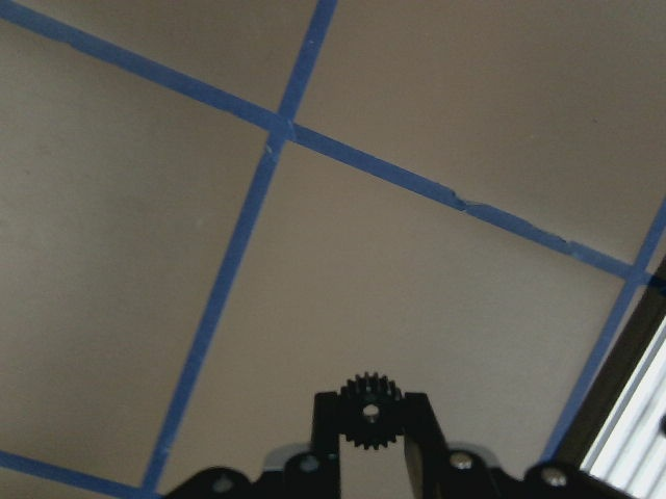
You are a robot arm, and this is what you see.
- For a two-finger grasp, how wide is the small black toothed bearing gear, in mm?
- 19 mm
